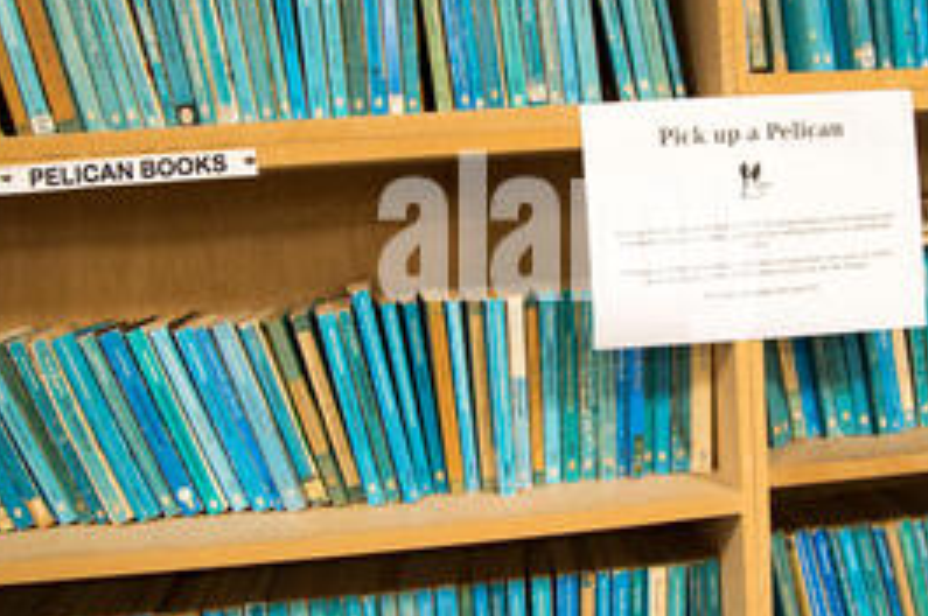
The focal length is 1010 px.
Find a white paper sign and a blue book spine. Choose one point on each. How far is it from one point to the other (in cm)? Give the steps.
White paper sign: pixel (754, 218), depth: about 90.1 cm
Blue book spine: pixel (351, 404), depth: about 95.3 cm
Gap across the image: about 40.8 cm
Depth gap = 95.3 - 90.1 = 5.2 cm
Total distance = sqrt(gap across the image^2 + depth gap^2) = sqrt(40.8^2 + 5.2^2) = 41.1 cm
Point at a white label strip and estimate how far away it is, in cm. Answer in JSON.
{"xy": [124, 169], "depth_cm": 85.7}
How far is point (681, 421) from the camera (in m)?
0.99
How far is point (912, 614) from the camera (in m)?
1.04
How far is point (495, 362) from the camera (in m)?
0.96
